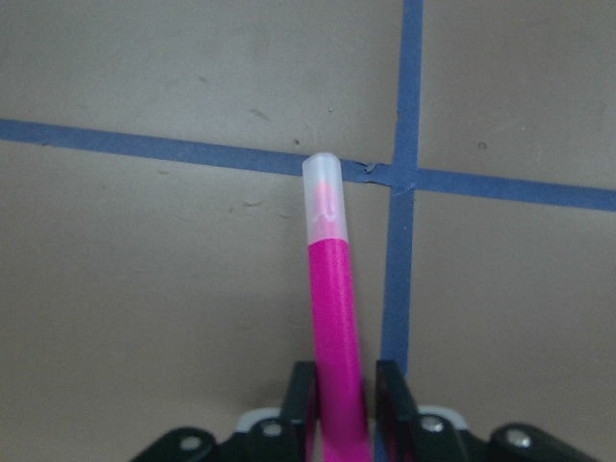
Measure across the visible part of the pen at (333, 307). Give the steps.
Actual size ≈ 1.5 cm
Edges: (310, 310), (354, 306)
Size in pixels = √((354 - 310)² + (310 - 306)²) = 44 px
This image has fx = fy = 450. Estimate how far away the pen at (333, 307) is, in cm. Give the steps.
Depth = focal length × actual size / size in pixels = 450 × 1.5 / 44 = 15.3 cm
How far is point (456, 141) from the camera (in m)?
0.19
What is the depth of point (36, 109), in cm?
19.3
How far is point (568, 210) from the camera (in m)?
0.18
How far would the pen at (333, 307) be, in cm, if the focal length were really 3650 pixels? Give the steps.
Depth = focal length × actual size / size in pixels = 3650 × 1.5 / 44 = 124.4 cm
